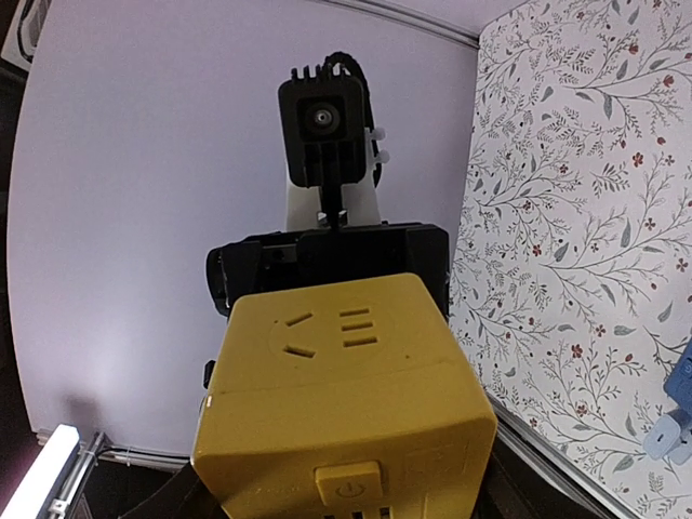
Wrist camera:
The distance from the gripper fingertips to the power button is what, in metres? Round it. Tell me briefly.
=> I estimate 0.04 metres.
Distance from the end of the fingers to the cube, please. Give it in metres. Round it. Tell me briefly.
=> Around 0.04 metres, I'd say.
